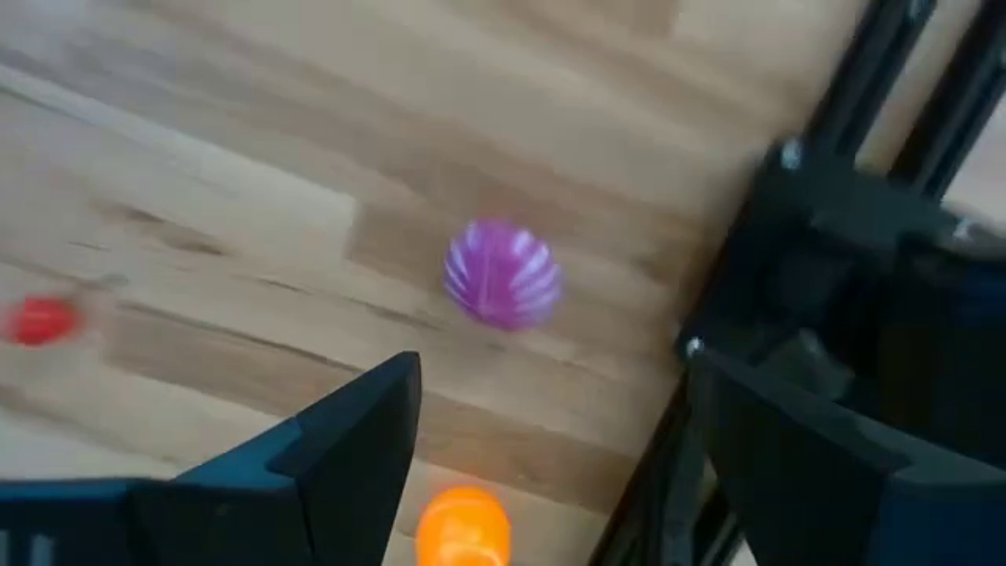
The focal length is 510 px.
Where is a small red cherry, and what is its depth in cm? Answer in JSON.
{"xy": [43, 319], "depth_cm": 24.8}
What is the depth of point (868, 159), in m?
0.26
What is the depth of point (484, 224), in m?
0.27
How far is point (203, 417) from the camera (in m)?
0.29
